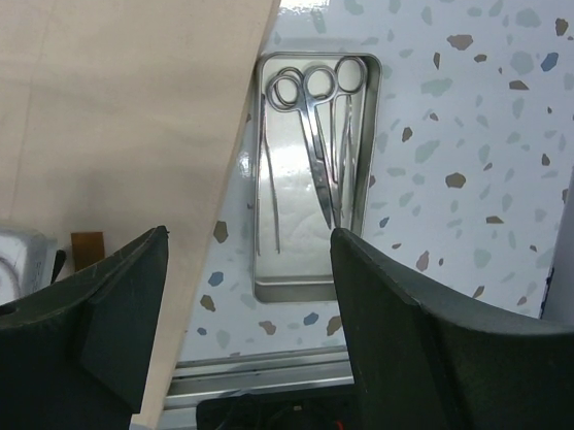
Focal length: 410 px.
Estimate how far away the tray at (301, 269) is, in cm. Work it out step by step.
Real span ≈ 21.3 cm
Edge pixels: (311, 301), (319, 54)
Apparent span = √((319 − 311)² + (301 − 54)²) = 247 px
Distance = focal length × real span ÷ apparent span = 410 × 21.3 ÷ 247 = 35.4 cm
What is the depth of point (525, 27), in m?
0.312
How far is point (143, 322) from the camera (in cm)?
11.6
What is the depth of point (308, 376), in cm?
40.6
